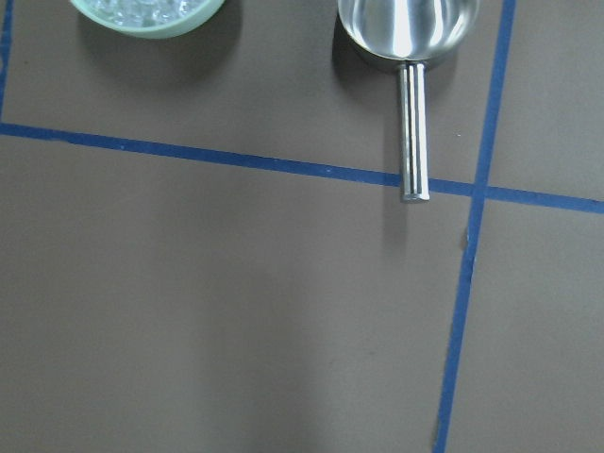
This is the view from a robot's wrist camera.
pixel (41, 246) distance to camera (m) = 0.36
viewer distance to pixel (478, 190) (m) = 0.34
pixel (571, 406) depth estimate (m) = 0.34
pixel (155, 181) depth estimate (m) = 0.36
lens-to-pixel (308, 188) distance (m) = 0.35
estimated depth of pixel (192, 57) (m) = 0.35
pixel (59, 55) observed depth (m) = 0.36
pixel (571, 406) / pixel (308, 188) distance (m) = 0.27
